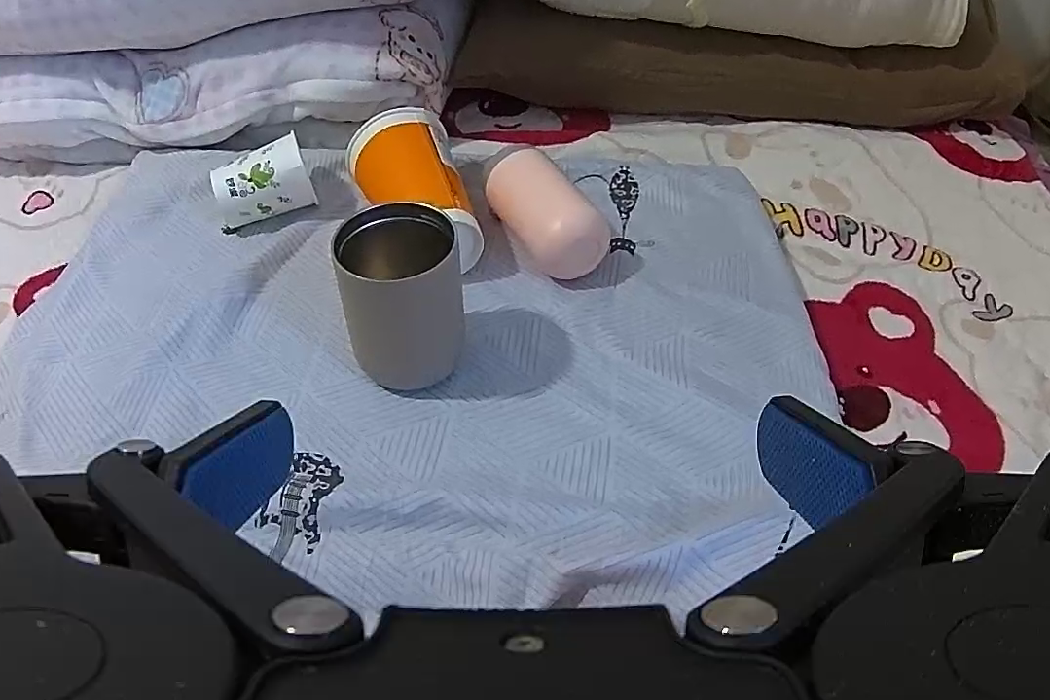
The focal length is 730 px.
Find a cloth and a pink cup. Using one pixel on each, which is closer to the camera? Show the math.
Cloth: at (629, 394), depth: about 45.6 cm
Pink cup: at (546, 219), depth: about 52.2 cm
Compare the depths: 45.6 < 52.2
Answer: cloth
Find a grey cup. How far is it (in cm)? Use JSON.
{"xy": [400, 302], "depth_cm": 40.4}
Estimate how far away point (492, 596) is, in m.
0.347
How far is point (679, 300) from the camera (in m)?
0.524
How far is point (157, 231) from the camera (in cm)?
58.5
